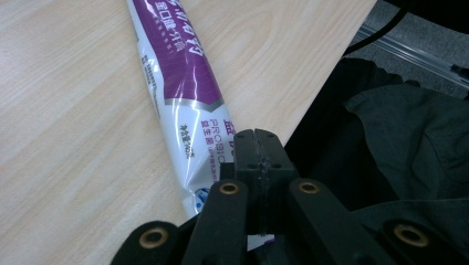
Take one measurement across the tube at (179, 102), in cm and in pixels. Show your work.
True size ≈ 3.2 cm
Endpoints: (157, 109), (219, 90)
Size in the image = √((219 - 157)² + (109 - 90)²) = 65 px
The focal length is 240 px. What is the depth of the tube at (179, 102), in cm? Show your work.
Distance from the camera = focal length · true size / size in the image = 240 · 3.2 / 65 = 11.8 cm
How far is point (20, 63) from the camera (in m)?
0.14
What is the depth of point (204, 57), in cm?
12.5
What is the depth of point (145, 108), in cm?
13.7
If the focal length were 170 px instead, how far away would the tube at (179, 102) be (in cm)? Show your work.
Distance from the camera = focal length · true size / size in the image = 170 · 3.2 / 65 = 8.4 cm
